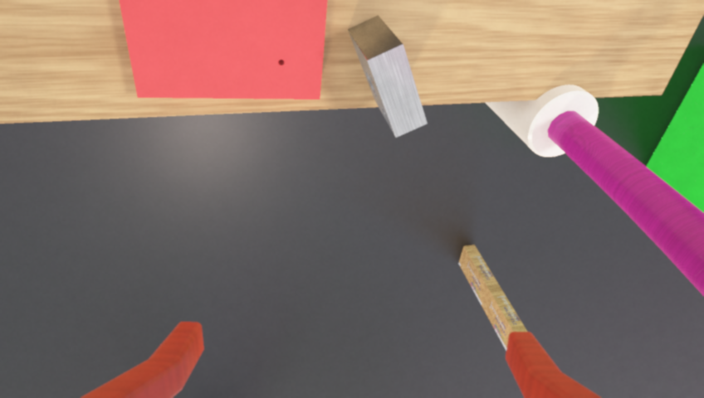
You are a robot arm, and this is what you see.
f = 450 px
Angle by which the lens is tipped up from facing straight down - 40 deg
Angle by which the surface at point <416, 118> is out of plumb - 90 deg
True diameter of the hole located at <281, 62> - 0.006 m
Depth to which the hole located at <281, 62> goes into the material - 0.009 m
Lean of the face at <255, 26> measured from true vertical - 90 deg
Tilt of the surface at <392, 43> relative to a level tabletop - 89 deg
